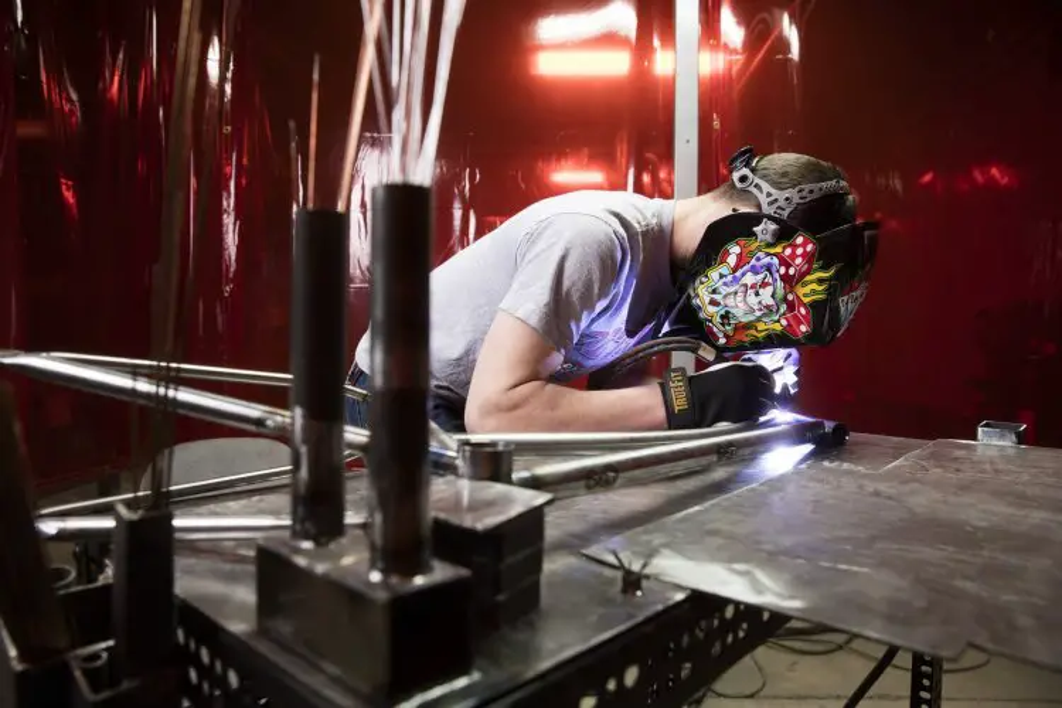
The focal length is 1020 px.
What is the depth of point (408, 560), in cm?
74.1
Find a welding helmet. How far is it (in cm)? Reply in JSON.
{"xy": [772, 272], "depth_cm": 156.6}
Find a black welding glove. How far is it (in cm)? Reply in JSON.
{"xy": [717, 395], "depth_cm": 152.6}
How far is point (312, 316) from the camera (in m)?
0.80
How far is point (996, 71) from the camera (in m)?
2.35
